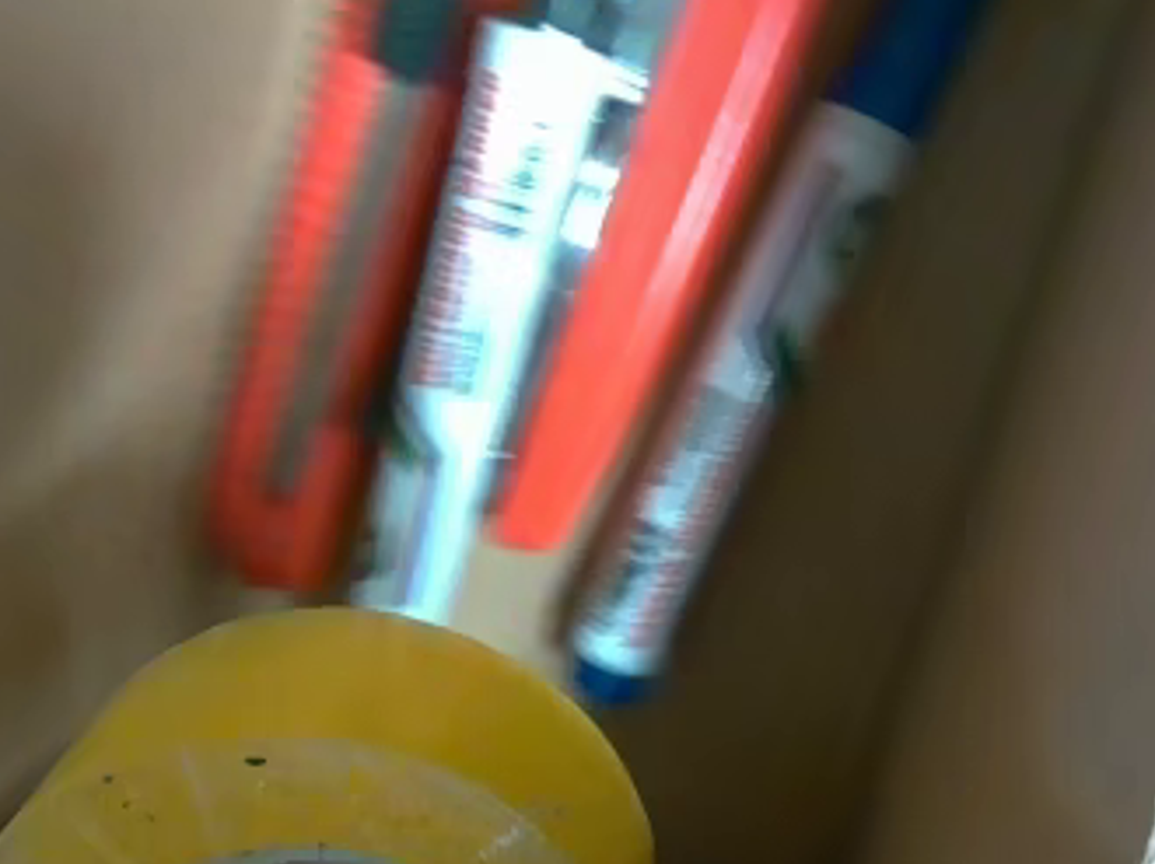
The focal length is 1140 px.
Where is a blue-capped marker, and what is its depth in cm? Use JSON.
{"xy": [873, 120], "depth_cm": 16.5}
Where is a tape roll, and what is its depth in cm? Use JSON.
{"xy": [327, 736], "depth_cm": 8.2}
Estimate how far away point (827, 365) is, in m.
0.18
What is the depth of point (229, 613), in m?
0.22
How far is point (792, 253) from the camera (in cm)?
17.3
